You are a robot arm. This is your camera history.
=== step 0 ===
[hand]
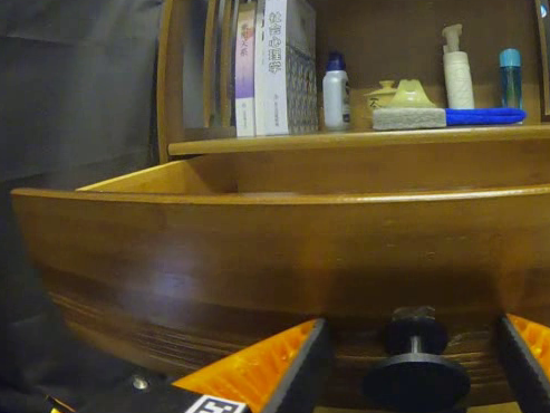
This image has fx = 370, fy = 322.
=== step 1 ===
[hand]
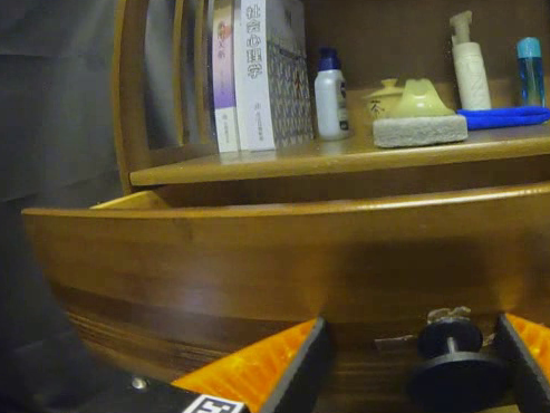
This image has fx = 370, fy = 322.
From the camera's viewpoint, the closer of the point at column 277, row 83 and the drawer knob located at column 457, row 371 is the drawer knob located at column 457, row 371.
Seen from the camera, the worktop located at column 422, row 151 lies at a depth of 23.8 cm.
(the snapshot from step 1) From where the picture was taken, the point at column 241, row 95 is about 45.2 cm away.
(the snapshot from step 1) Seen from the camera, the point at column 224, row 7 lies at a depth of 43.0 cm.
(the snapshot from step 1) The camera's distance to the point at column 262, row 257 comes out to 15.9 cm.
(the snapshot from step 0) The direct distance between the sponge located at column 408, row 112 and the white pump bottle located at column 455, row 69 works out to 28.1 cm.
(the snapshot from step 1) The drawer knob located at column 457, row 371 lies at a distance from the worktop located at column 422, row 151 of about 18.0 cm.
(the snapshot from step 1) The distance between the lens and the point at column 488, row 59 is 46.7 cm.
